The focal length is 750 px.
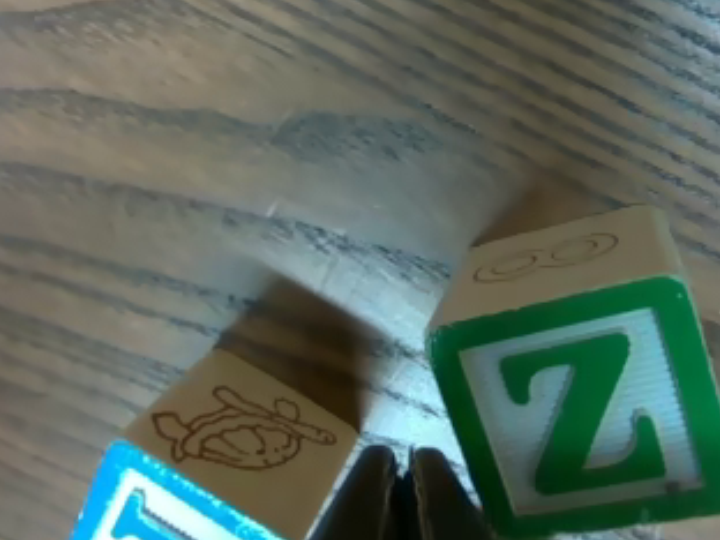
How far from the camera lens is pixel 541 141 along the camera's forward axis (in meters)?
0.106

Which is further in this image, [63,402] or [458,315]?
[63,402]

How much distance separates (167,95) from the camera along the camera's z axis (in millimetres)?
121

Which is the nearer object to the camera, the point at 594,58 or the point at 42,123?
the point at 594,58

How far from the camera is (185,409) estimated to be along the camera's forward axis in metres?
0.116

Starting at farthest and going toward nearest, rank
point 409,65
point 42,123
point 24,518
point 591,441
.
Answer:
point 24,518 > point 42,123 > point 409,65 > point 591,441

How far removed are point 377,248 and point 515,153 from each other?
0.027 m

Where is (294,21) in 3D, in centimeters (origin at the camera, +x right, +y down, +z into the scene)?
(-1.0, -3.7, 11.1)

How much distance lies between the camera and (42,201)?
134 millimetres

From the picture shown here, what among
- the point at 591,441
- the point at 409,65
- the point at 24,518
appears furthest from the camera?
the point at 24,518

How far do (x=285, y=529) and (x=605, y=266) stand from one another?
0.185ft

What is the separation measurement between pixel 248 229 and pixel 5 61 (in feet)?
0.166

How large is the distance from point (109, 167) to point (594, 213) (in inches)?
3.15

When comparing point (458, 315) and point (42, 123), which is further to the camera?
point (42, 123)

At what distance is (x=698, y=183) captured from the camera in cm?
10.2

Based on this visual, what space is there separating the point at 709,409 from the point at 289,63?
0.246 feet

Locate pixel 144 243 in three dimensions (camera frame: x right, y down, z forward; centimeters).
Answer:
(-3.7, -0.5, 13.1)

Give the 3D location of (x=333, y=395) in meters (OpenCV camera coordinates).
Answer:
(-0.004, 0.021, 0.130)

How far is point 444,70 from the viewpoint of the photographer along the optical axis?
107mm

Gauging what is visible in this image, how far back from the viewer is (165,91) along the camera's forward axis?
12.1cm

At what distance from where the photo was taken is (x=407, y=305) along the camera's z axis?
0.121 m

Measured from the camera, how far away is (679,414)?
8.2 cm
